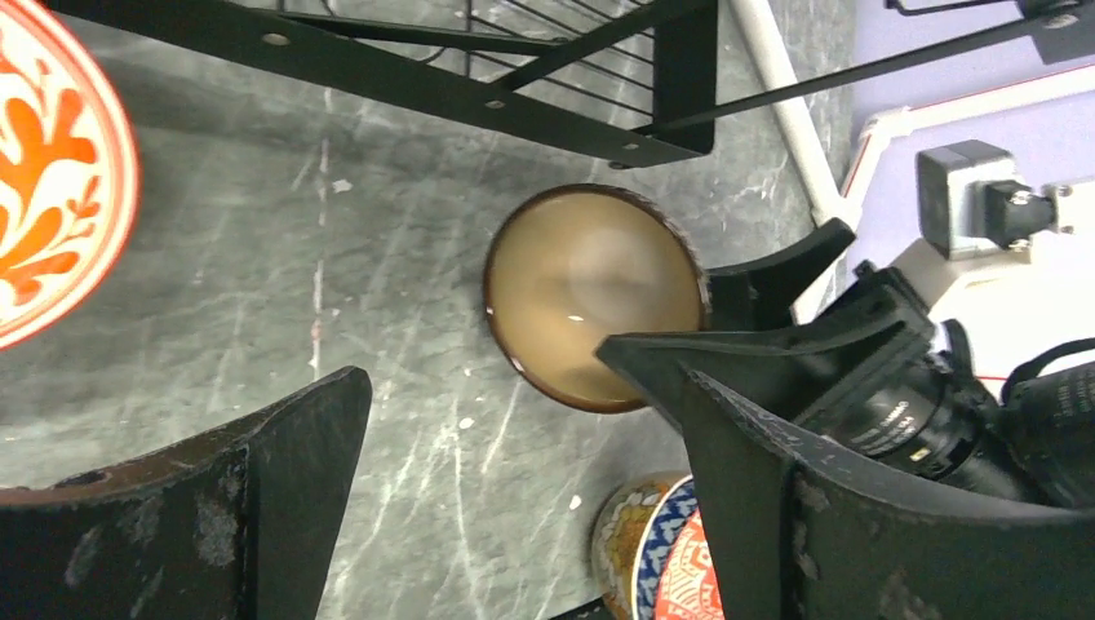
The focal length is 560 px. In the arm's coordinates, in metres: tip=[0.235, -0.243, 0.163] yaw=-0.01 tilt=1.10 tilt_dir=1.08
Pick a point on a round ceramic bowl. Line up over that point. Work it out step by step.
Round ceramic bowl: pixel (70, 173)
Spot straight below the gripper: (316, 354)
Error right in the image ≈ -0.092 m
Error up in the image ≈ 0.061 m
Image right, in the arm's axes = (cos(yaw), sin(yaw)) = (cos(-0.01), sin(-0.01)) = (1.000, -0.010)
Image up, in the arm's axes = (-sin(yaw), cos(yaw)) = (0.010, 1.000)
Move = error right · image right + error up · image up = -0.092 · (1.000, -0.010) + 0.061 · (0.010, 1.000) = (-0.091, 0.062) m
Target = tip + move = (0.235, -0.243) + (-0.091, 0.062) = (0.144, -0.181) m
Length of the move = √((-0.091)² + 0.062²) = 0.110 m
Lined up to begin with (within 0.02 m)? 0.110 ≥ 0.02, so no
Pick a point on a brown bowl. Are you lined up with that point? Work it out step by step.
Brown bowl: pixel (590, 274)
Spot straight below the gripper: (316, 354)
Error right in the image ≈ 0.103 m
Error up in the image ≈ 0.040 m
Image right, in the arm's axes = (cos(yaw), sin(yaw)) = (cos(-0.01), sin(-0.01)) = (1.000, -0.010)
Image up, in the arm's axes = (-sin(yaw), cos(yaw)) = (0.010, 1.000)
Move = error right · image right + error up · image up = 0.103 · (1.000, -0.010) + 0.040 · (0.010, 1.000) = (0.103, 0.039) m
Target = tip + move = (0.235, -0.243) + (0.103, 0.039) = (0.338, -0.204) m
Length of the move = √(0.103² + 0.039²) = 0.110 m
Lined up (within 0.02 m)? 0.110 ≥ 0.02, so no
